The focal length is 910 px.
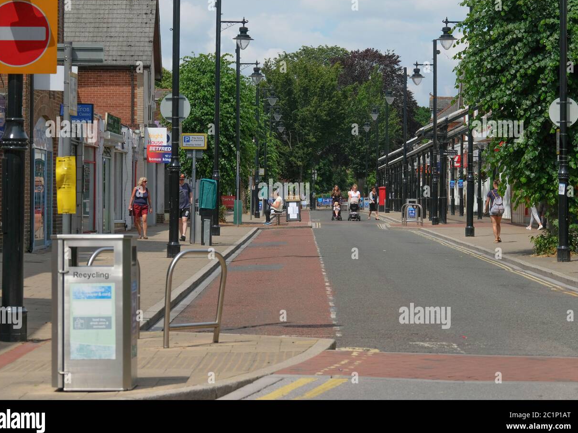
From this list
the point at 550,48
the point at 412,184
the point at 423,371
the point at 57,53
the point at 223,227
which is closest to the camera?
the point at 423,371

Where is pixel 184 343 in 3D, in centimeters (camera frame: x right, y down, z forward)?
(-110, 134, 957)

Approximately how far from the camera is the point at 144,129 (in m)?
40.9

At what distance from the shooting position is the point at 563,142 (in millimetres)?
19875

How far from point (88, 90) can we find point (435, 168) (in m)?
16.7

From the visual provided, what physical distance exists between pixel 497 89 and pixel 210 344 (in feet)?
44.5

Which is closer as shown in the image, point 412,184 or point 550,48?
point 550,48

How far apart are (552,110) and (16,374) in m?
15.2

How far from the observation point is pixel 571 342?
10257 mm

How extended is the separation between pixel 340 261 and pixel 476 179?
1474 inches

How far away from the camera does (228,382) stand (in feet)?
24.0

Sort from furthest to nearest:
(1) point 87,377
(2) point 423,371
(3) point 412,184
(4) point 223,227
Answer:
1. (3) point 412,184
2. (4) point 223,227
3. (2) point 423,371
4. (1) point 87,377

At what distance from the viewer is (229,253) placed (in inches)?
924

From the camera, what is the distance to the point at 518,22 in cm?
2096

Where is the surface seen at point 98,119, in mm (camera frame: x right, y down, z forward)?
(-6320, -3220, 30065)

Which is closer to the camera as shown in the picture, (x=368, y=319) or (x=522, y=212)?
(x=368, y=319)

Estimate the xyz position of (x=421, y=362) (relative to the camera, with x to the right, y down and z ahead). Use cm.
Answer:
(129, 142, 882)

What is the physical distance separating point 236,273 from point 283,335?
793 cm

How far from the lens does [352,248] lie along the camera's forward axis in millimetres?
25498

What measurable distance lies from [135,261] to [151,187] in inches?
1456

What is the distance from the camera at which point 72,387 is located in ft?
23.0

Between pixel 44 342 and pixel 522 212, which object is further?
pixel 522 212

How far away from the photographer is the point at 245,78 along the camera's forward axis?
47.2 meters
